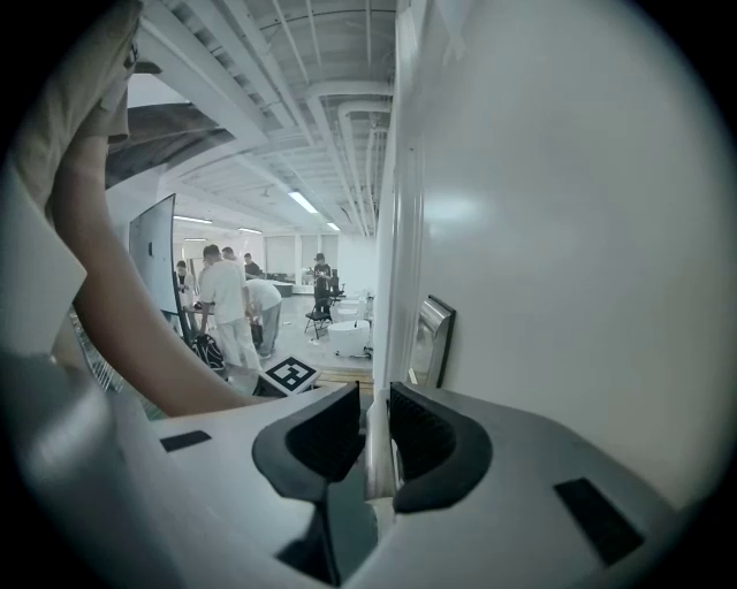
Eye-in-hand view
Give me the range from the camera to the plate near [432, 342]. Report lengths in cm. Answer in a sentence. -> The range from the camera to the plate near [432, 342] is 16.9 centimetres.
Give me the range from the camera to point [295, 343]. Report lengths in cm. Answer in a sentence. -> The range from the camera to point [295, 343] is 299.5 centimetres.
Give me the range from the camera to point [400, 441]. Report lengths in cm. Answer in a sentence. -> The range from the camera to point [400, 441] is 8.6 centimetres.
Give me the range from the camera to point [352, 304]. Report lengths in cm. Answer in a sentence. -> The range from the camera to point [352, 304] is 402.7 centimetres.
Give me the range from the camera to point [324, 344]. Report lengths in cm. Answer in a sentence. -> The range from the camera to point [324, 344] is 303.9 centimetres.
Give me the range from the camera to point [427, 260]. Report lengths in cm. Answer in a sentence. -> The range from the camera to point [427, 260] is 22.6 centimetres.
